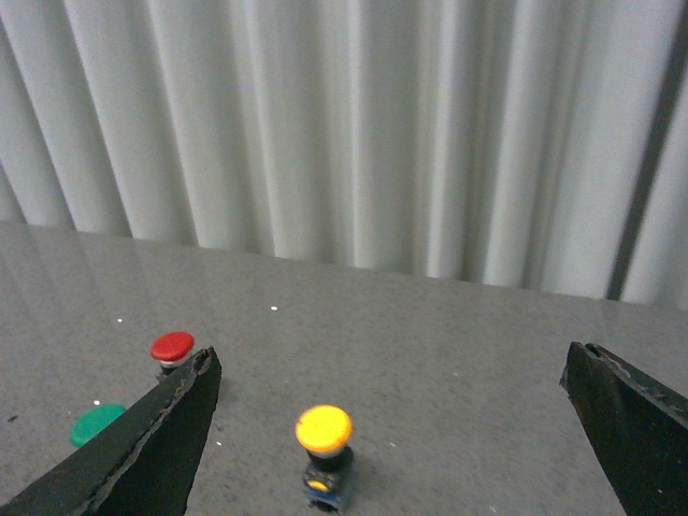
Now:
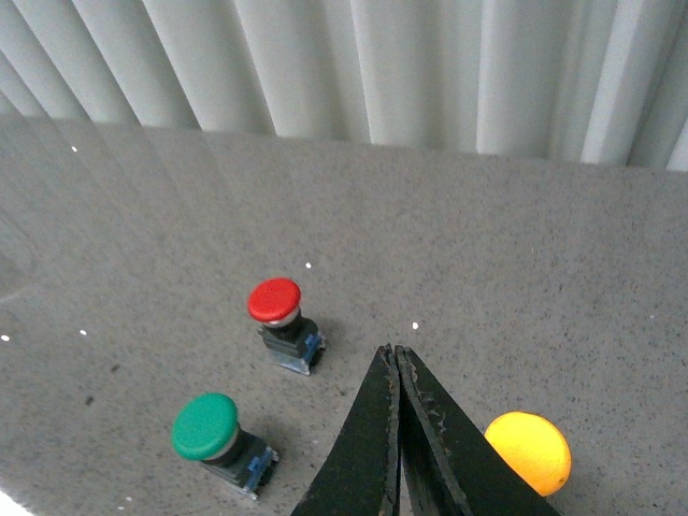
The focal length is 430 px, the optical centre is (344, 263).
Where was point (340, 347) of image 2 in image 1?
[224, 397]
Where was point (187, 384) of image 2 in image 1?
hidden
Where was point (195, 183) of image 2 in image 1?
[119, 277]
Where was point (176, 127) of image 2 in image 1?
[110, 235]
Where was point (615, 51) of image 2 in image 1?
[436, 202]
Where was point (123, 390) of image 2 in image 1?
[19, 435]
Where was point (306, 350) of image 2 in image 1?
hidden
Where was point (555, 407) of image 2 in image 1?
[378, 433]
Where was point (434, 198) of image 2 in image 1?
[316, 296]
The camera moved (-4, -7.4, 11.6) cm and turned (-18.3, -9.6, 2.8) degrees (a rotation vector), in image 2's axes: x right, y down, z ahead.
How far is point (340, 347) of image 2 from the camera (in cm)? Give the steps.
In image 1: (224, 397)
Lens distortion: small
Corrected for the turn = (224, 397) rotated by (18.3, 9.6, -2.8) degrees = (306, 257)
Parallax in y = 257 - 347 = -90 px
Pixels from centre = 257 - 263 = -6 px
Depth = (focal length * move down - pixels from centre * move ahead) / parallax = (430 * (-7.4) - (-6) * 11.6) / (-90) = (-3182 - (-69.6)) / (-90) = -3112.4 / (-90) = 34.6 cm
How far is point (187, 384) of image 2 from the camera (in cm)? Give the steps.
In image 1: hidden, so can't triangulate
Depth by eye: about 35.2 cm
